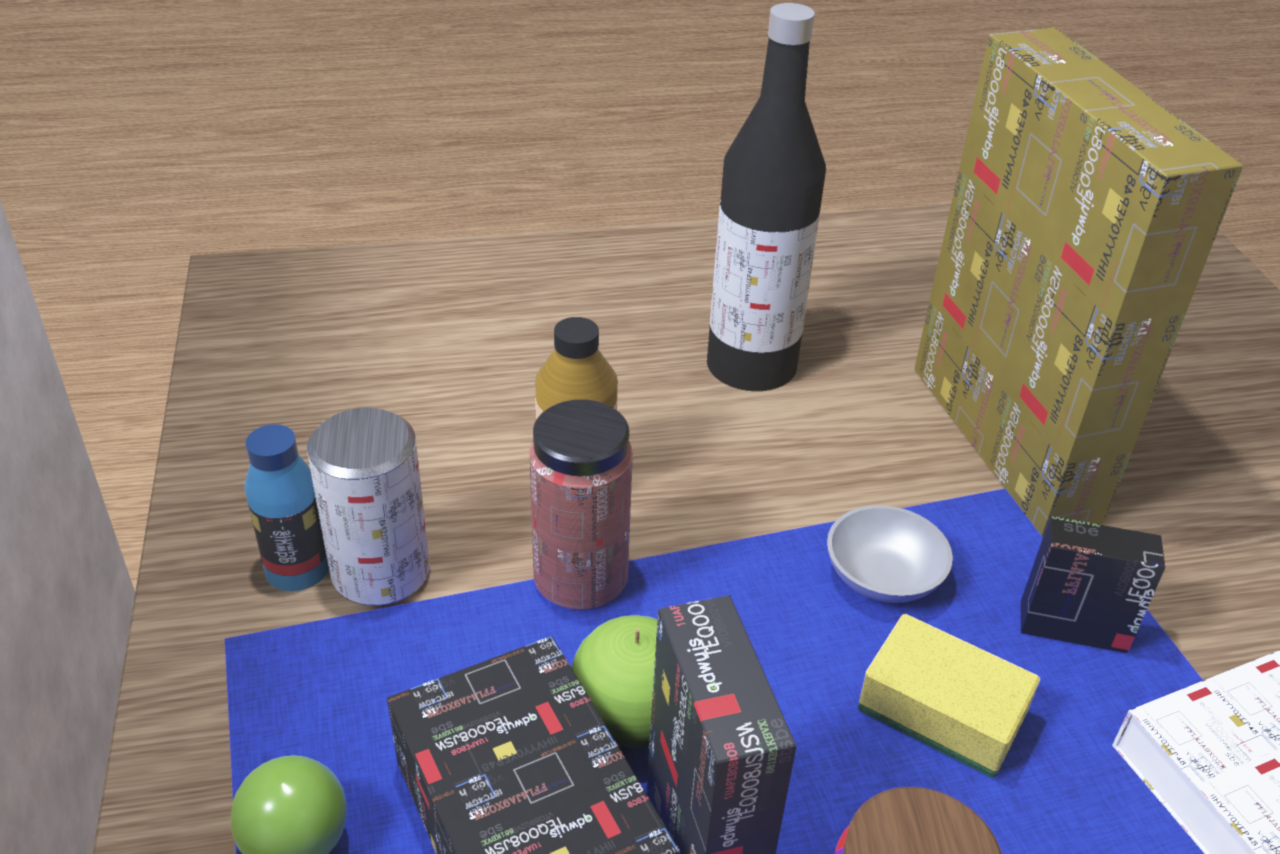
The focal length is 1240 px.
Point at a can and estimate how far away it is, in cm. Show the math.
Position in the image: (370, 505)
Opposite edges: (357, 408), (380, 604)
Size in pixels = √((380 - 357)² + (604 - 408)²) = 197 px
Physical size ≈ 13.2 cm
Depth = focal length · physical size / size in pixels = 1240 · 13.2 / 197 = 83.1 cm
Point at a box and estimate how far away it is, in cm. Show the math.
Position in the image: (1091, 584)
Opposite edges: (1030, 572), (1152, 596)
Size in pixels = √((1152 - 1030)² + (596 - 572)²) = 124 px
Physical size ≈ 7.4 cm
Depth = focal length · physical size / size in pixels = 1240 · 7.4 / 124 = 74.0 cm
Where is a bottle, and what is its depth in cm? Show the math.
Position in the image: (768, 220)
Opposite edges: (721, 190), (820, 204)
Size in pixels = √((820 - 721)² + (204 - 190)²) = 100 px
Physical size ≈ 7.4 cm
Depth = focal length · physical size / size in pixels = 1240 · 7.4 / 100 = 91.8 cm
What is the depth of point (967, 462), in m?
0.950
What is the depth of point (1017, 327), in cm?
87.3
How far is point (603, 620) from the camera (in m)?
0.816
